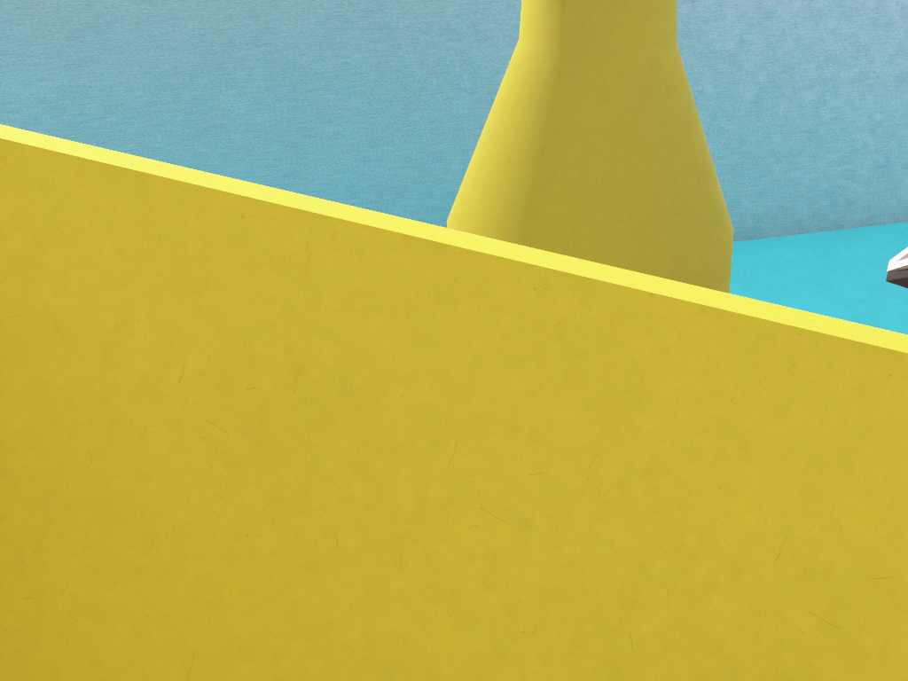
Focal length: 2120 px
Question: Is point (570, 592) less than 10 centimetres out from the lens? Yes or no?
Answer: No.

Question: Distance of point (193, 203) relative to point (155, 196)? Use a full sentence.
Answer: The direct distance between point (155, 196) and point (193, 203) works out to 0.9 centimetres.

Question: How far away does point (247, 137) sit from the point where this was shot? Use a full sentence.
Answer: Point (247, 137) is at a depth of 271.9 centimetres.

Question: Is distance camera to point (155, 196) smaller than 20 centimetres? Yes or no?
Answer: No.

Question: Could you estimate how far point (566, 545) is from the camera? Use a full sentence.
Answer: Point (566, 545) appears at a camera distance of 32.8 centimetres.

